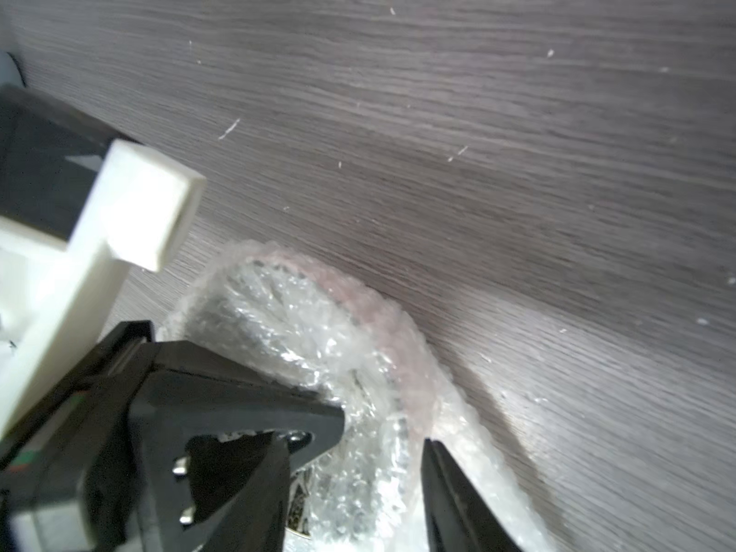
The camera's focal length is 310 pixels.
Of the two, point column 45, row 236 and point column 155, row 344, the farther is point column 155, row 344.
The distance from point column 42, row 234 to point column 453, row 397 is 15.7 cm.
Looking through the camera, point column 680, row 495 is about 11.4 cm away.
